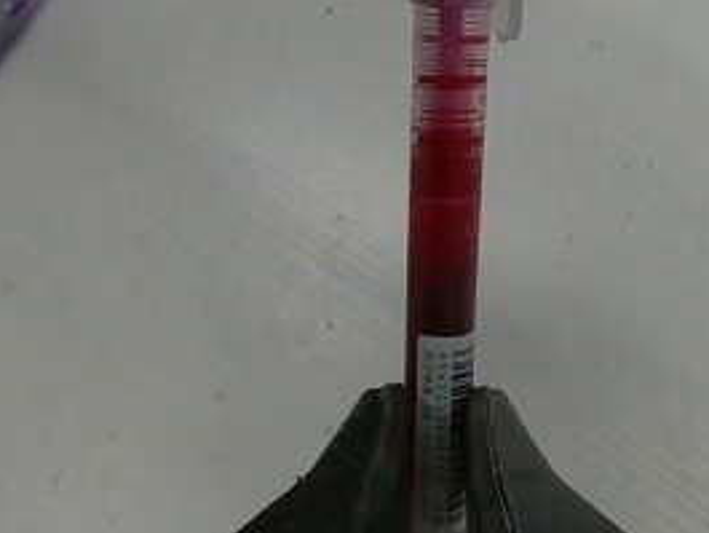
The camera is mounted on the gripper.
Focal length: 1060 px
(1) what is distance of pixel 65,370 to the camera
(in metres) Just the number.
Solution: 0.346
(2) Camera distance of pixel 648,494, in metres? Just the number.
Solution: 0.294
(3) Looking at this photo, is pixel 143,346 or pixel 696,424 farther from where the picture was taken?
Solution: pixel 143,346
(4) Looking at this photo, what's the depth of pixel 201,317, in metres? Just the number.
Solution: 0.341
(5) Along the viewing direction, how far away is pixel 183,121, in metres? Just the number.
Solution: 0.366
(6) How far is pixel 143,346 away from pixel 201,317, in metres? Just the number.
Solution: 0.021
